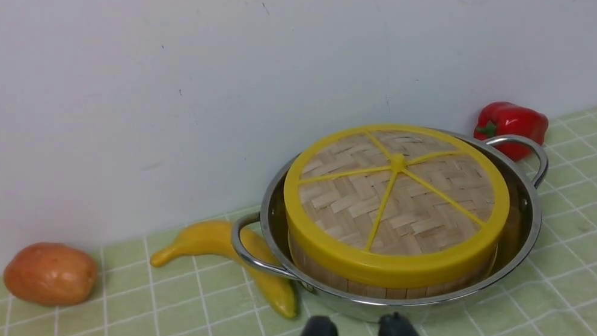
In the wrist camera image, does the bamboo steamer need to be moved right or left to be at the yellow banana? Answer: left
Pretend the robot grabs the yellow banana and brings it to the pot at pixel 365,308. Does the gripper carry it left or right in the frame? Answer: right
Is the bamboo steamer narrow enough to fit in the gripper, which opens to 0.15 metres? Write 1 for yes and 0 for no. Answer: 0
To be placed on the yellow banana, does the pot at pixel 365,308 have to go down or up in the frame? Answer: up
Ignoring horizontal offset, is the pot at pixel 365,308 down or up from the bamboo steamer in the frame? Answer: down
